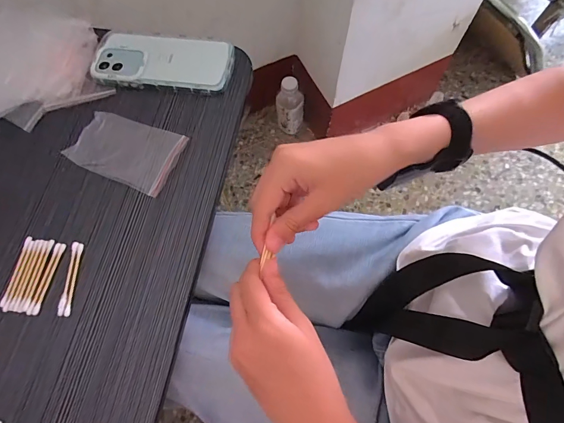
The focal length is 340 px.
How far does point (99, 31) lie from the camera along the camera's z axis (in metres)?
0.446

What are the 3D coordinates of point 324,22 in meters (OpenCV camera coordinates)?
(0.087, -0.385, 0.690)

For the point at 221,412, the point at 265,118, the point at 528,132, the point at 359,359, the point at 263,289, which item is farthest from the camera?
the point at 265,118

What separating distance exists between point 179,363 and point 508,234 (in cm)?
36.0

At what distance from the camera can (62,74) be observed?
0.405 metres

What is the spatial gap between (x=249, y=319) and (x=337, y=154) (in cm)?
13.2

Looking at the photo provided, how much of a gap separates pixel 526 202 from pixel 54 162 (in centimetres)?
99.9

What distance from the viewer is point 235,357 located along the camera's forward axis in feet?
0.731

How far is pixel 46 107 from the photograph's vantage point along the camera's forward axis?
394 millimetres

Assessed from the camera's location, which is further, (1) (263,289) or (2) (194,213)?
(2) (194,213)

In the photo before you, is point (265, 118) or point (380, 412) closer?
point (380, 412)

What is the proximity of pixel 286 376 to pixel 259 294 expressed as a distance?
0.055 meters

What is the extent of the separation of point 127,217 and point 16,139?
0.558ft

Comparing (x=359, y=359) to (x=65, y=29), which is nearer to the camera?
(x=359, y=359)

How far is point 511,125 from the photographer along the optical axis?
293 mm

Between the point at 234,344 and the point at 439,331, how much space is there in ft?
0.598

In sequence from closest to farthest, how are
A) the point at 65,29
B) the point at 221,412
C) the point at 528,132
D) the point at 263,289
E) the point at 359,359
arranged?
the point at 263,289 < the point at 528,132 < the point at 221,412 < the point at 359,359 < the point at 65,29

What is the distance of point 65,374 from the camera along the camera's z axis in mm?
311

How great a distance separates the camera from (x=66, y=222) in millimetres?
352

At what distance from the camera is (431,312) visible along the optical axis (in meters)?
0.319

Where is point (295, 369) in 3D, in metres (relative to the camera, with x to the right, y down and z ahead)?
(0.009, 0.100, 0.214)

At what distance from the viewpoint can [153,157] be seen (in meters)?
0.374

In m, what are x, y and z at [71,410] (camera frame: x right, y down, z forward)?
(-0.187, 0.176, 0.299)
